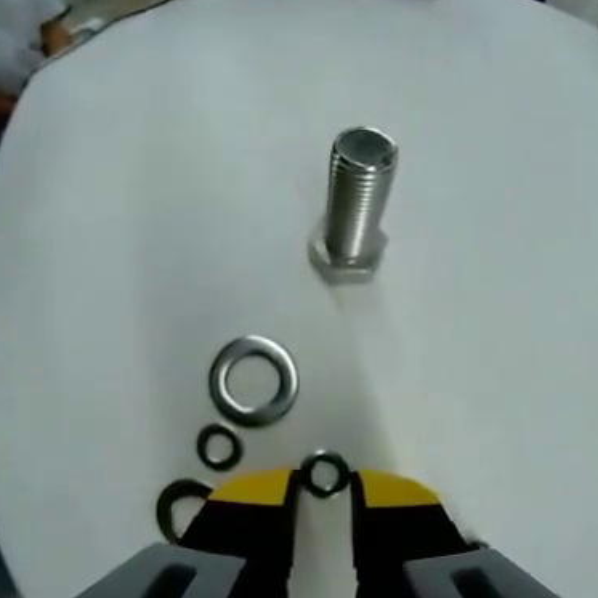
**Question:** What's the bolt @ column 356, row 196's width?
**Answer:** ~0.7 inches.

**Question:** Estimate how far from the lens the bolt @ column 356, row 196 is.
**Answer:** ~3.6 inches.

